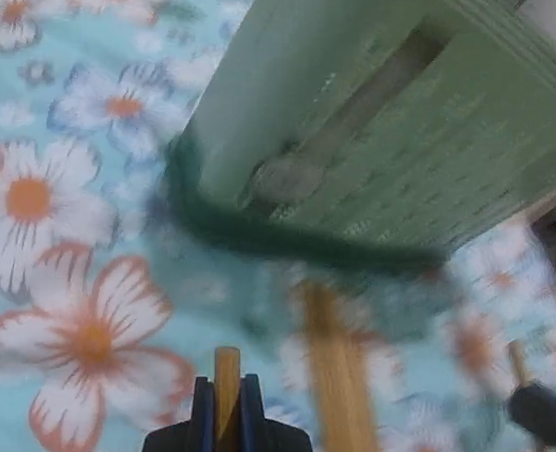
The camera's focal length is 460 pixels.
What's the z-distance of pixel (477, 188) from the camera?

18.7 centimetres.

